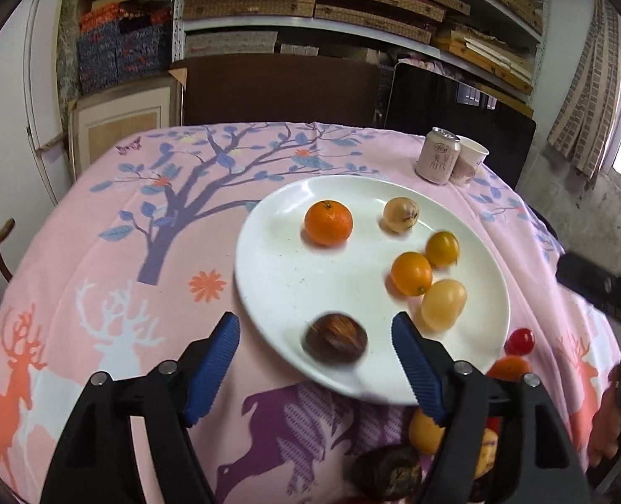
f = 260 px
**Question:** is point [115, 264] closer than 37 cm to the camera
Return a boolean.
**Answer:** true

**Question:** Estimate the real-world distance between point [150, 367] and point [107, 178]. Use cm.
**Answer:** about 32.8 cm

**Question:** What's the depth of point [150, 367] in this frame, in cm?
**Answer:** about 15.0 cm

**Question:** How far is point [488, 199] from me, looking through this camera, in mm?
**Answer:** about 392 mm

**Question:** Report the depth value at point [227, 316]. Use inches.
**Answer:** about 4.3 in

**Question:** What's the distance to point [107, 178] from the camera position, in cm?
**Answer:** about 30.6 cm

